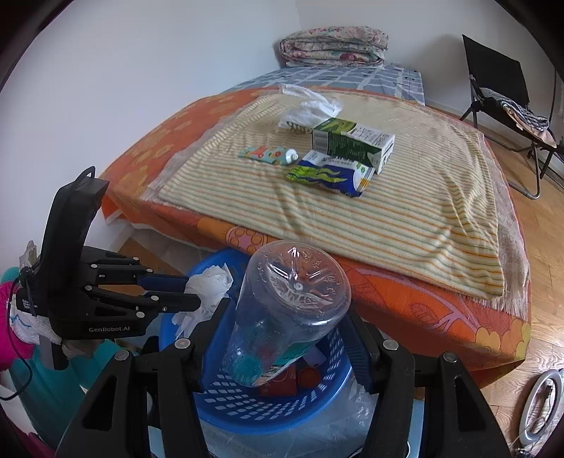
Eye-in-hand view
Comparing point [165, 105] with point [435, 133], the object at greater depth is point [165, 105].
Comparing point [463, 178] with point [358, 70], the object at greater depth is point [358, 70].
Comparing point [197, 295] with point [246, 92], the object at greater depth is point [246, 92].
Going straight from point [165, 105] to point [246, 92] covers 0.393 meters.
